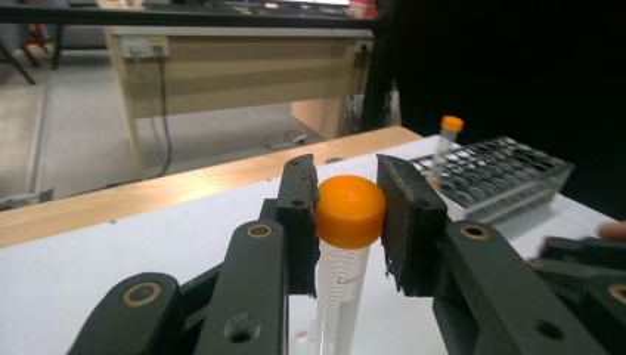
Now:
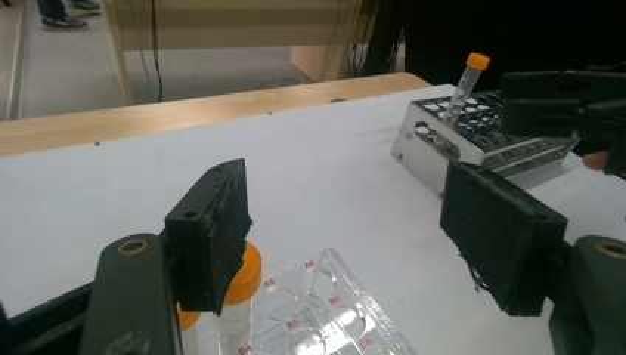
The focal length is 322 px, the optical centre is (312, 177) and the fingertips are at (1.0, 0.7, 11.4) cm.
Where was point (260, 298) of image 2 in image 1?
out of view
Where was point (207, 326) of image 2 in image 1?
out of view
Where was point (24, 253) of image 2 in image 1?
[48, 334]
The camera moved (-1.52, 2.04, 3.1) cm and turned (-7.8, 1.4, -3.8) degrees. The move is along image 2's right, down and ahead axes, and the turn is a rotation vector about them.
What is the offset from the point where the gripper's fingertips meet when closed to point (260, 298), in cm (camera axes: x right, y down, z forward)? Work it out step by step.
In image 1: out of view, so can't triangulate
Depth by eye ≈ 15.7 cm
Right of the camera = (x - centre x) × depth / focal length = (260 - 312) × 15.7 / 322 = -2.5 cm
Down from the camera = (y - centre y) × depth / focal length = (298 - 177) × 15.7 / 322 = 5.9 cm
From the fingertips = (right, down, depth) - fingertips = (-2.5, 5.9, 15.7) - (1.0, 0.7, 11.4) = (-3.5, 5.2, 4.3) cm
Is that point where the fingertips would close? no
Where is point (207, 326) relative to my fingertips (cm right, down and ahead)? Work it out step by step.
In image 1: out of view, so can't triangulate
Depth by eye ≈ 14.3 cm
Right of the camera = (x - centre x) × depth / focal length = (207 - 312) × 14.3 / 322 = -4.7 cm
Down from the camera = (y - centre y) × depth / focal length = (326 - 177) × 14.3 / 322 = 6.6 cm
From the fingertips = (right, down, depth) - fingertips = (-4.7, 6.6, 14.3) - (1.0, 0.7, 11.4) = (-5.7, 5.9, 2.9) cm
Is that point where the fingertips would close? no
